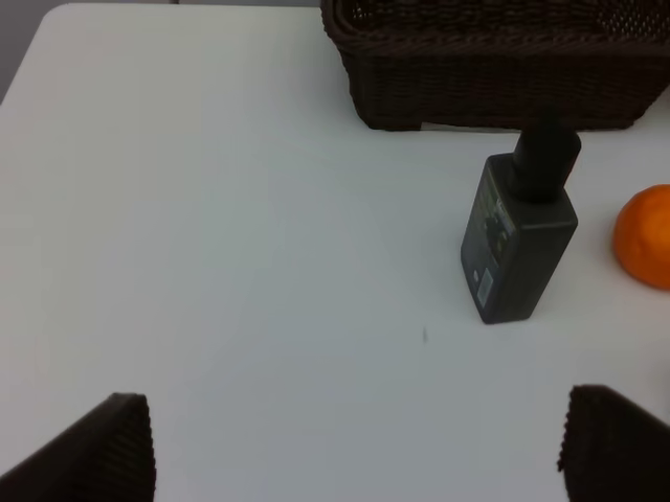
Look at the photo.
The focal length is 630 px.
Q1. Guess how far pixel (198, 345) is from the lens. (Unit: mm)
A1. I'd say 420 millimeters.

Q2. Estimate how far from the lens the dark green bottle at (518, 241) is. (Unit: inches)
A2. Around 14.2 inches.

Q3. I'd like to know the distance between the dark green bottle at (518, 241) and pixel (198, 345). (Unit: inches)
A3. approx 8.4 inches

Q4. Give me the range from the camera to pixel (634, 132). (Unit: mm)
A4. I'd estimate 564 millimeters.

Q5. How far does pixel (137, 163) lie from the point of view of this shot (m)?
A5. I'd say 0.530 meters.

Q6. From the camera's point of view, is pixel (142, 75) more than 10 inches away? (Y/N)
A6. Y

